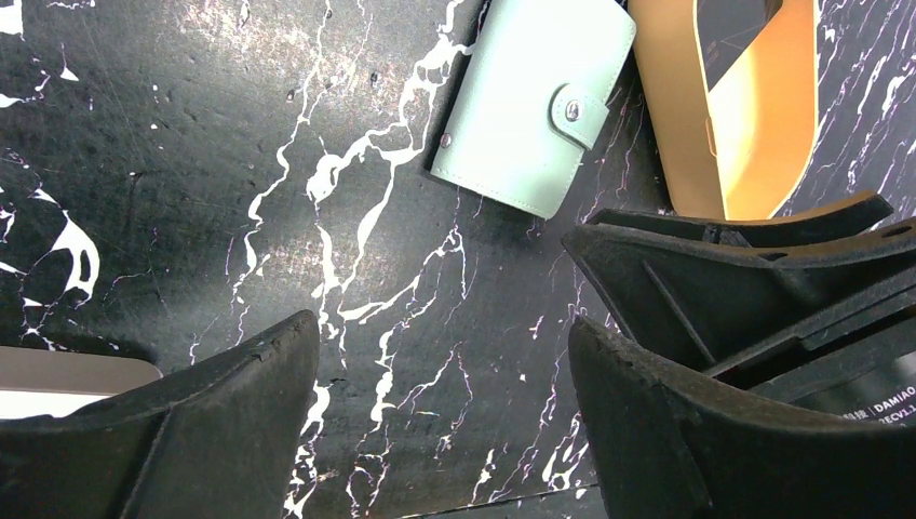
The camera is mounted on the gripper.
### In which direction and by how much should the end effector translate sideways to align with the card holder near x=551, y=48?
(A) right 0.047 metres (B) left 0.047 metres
A

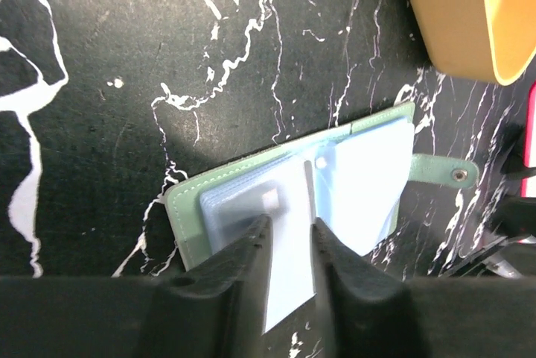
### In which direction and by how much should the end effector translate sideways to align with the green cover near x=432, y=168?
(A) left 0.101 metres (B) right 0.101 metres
B

